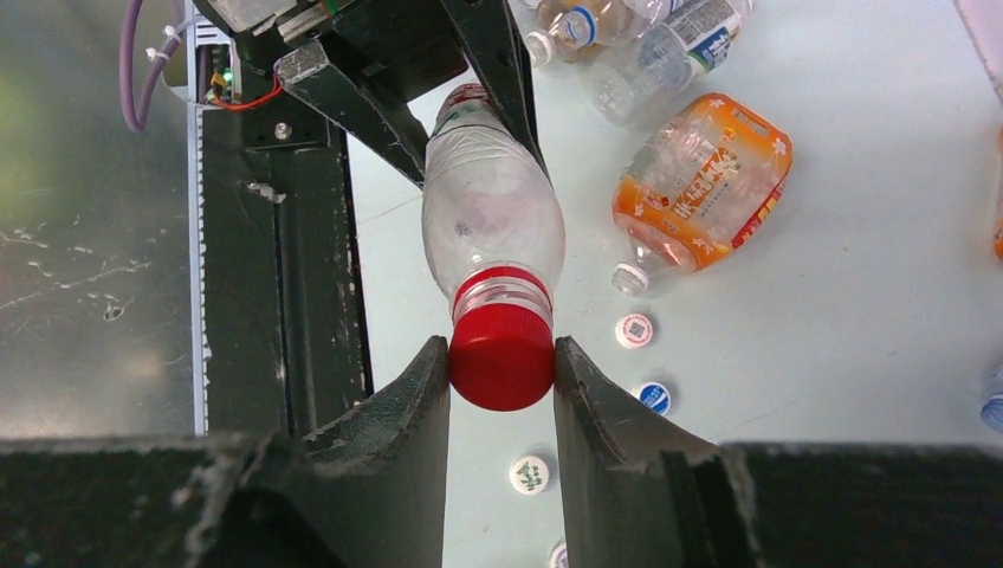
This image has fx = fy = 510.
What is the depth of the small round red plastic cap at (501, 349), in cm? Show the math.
Physical size ≈ 2.8 cm
Endpoints: (501, 304), (501, 410)
Size in pixels = 410 − 304 = 106 px
Depth = focal length × physical size / size in pixels = 510 × 2.8 / 106 = 13.5 cm
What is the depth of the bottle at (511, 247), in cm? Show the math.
Physical size ≈ 5.1 cm
Endpoints: (425, 247), (563, 247)
Size in pixels = 563 − 425 = 138 px
Depth = focal length × physical size / size in pixels = 510 × 5.1 / 138 = 18.8 cm
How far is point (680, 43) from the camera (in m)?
0.451
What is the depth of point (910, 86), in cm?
54.8
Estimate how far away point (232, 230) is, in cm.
42.4
